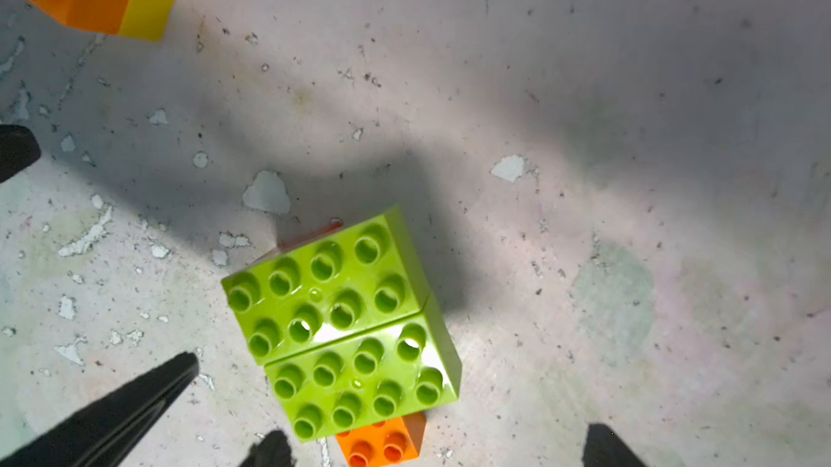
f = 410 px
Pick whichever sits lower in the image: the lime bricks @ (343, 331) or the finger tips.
The finger tips.
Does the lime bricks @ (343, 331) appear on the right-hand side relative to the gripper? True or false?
False.
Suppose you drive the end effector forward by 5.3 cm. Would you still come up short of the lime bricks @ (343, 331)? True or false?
False.
